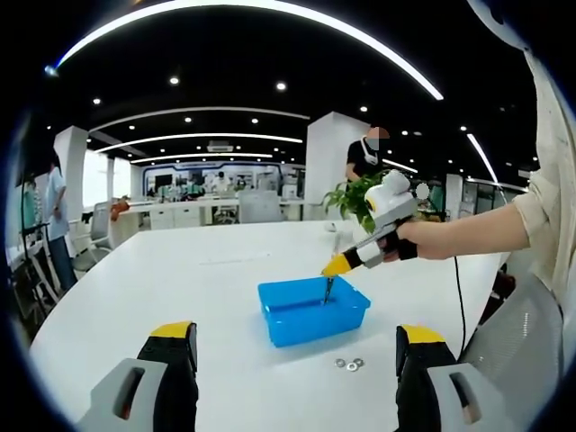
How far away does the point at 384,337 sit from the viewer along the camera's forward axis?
10.32 inches

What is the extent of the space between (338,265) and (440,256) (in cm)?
16.0

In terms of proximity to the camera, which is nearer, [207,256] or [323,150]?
[207,256]

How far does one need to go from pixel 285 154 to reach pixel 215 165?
1.996 meters

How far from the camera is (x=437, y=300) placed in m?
0.348

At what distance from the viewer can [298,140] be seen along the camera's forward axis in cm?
486.2

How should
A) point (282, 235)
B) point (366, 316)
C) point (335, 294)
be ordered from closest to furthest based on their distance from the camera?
point (366, 316), point (335, 294), point (282, 235)

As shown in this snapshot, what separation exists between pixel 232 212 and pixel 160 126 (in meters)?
3.022

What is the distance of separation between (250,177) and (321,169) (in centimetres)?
234.4

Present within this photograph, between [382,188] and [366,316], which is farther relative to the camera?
[366,316]

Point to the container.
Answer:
[314,310]

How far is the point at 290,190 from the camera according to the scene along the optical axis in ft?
12.184

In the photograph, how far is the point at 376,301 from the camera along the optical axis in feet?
1.232

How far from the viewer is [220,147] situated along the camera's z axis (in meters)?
4.575

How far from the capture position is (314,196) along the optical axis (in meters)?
3.610

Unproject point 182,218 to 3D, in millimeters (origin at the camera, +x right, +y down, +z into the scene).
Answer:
(-1614, -224, 2270)

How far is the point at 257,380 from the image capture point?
0.183 meters

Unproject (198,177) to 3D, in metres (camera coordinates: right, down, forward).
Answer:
(-2.819, -1.593, 4.636)
